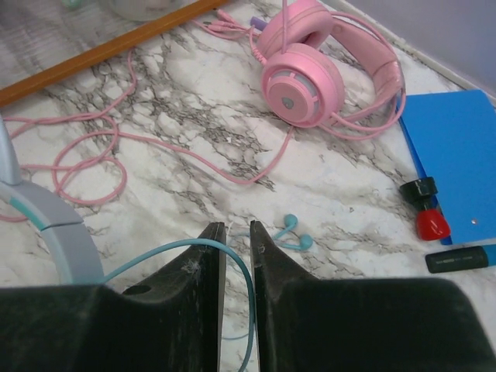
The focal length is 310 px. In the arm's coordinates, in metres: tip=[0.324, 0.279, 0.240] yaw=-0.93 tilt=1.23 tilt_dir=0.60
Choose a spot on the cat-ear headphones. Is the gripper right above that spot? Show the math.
Cat-ear headphones: at (302, 81)
Where the gripper would land: (226, 272)
Error right in the picture ≈ 0.080 m
Error up in the picture ≈ 0.199 m
Picture right, in the arm's axes = (cos(yaw), sin(yaw)) = (cos(-0.93), sin(-0.93)) = (0.598, -0.802)
Picture up, in the arm's axes = (-sin(yaw), cos(yaw)) = (0.802, 0.598)
Move = error right × picture right + error up × picture up = 0.080 × (0.598, -0.802) + 0.199 × (0.802, 0.598) = (0.207, 0.055) m
Goal = tip + move = (0.324, 0.279) + (0.207, 0.055) = (0.531, 0.334) m
Length of the move = √(0.207² + 0.055²) = 0.214 m
Lined up (within 0.02 m)? 0.214 ≥ 0.02, so no
